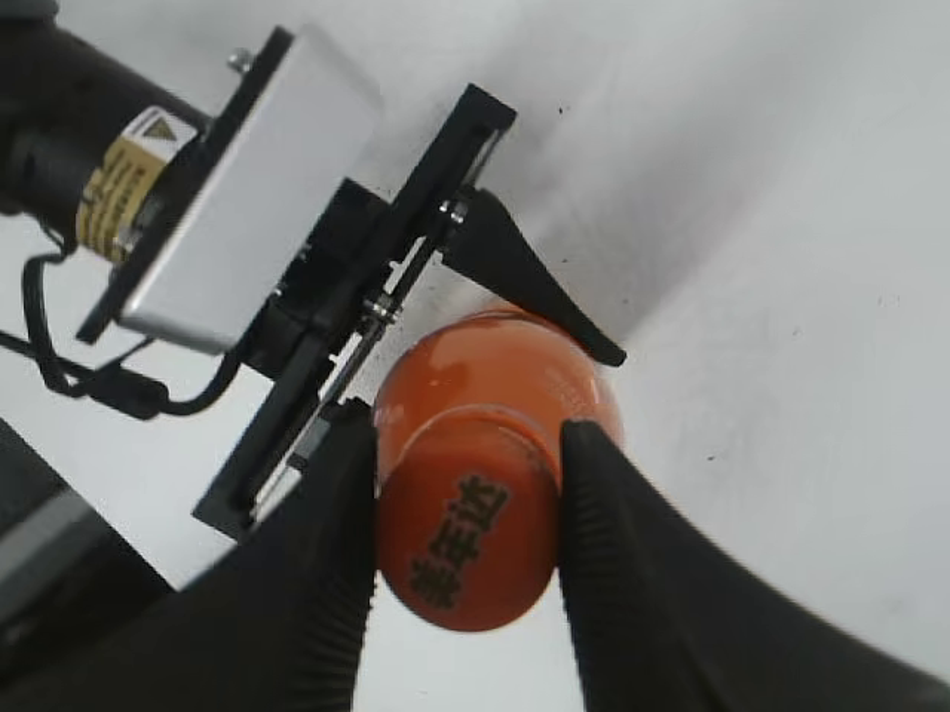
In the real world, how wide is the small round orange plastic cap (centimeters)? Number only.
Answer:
2.7
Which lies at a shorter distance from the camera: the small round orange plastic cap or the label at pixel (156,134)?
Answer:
small round orange plastic cap
